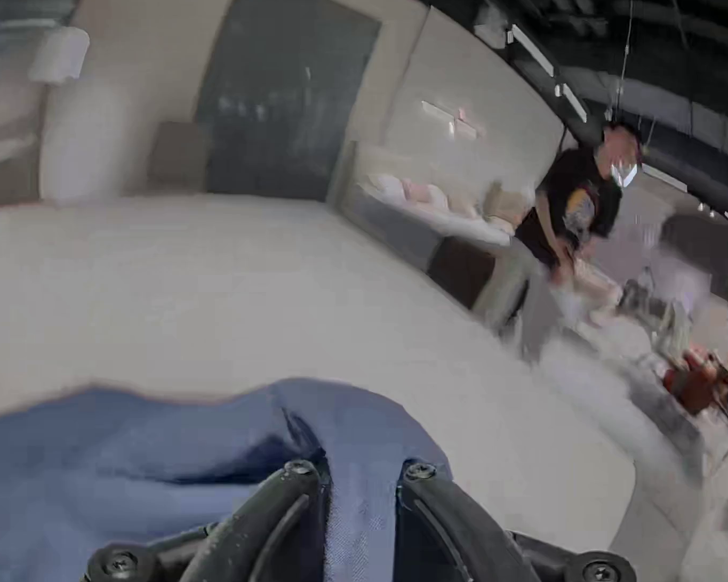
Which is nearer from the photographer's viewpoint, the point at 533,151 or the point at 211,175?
the point at 211,175

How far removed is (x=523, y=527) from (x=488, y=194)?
458.4 cm

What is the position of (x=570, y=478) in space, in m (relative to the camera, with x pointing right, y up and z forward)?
(0.302, -0.263, 0.314)

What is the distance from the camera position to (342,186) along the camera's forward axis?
2999 millimetres

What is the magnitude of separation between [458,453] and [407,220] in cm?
205.1

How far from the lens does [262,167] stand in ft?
8.454

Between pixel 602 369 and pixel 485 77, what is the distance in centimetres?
365.3

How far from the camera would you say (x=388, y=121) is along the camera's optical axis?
2.908 meters

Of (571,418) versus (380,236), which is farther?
(380,236)

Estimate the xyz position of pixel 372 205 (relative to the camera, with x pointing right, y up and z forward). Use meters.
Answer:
(0.073, 0.753, 2.624)

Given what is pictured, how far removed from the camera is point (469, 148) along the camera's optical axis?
3573 millimetres

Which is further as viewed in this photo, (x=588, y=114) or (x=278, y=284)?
(x=588, y=114)

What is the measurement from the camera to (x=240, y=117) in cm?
223.4

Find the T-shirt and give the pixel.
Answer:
(356, 515)

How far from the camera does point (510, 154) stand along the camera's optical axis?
3960 mm

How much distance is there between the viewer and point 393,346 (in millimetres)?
498

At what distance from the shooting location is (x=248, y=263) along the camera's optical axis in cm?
63.2

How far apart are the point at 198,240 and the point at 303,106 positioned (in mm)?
2373
